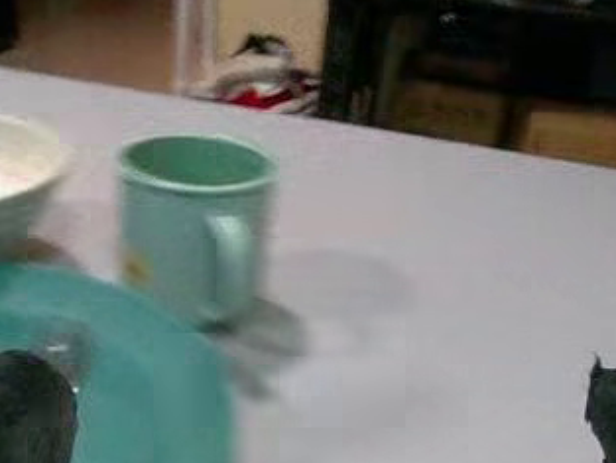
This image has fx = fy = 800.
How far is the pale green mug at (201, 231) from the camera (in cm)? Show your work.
Real size ≈ 7.0 cm
Opposite edges: (119, 231), (266, 231)
Apparent size = 266 - 119 = 147 px
Depth = focal length · real size / apparent size = 800 · 7.0 / 147 = 38.1 cm
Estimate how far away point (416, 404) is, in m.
0.359
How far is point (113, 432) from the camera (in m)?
0.305
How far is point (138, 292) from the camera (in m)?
0.391
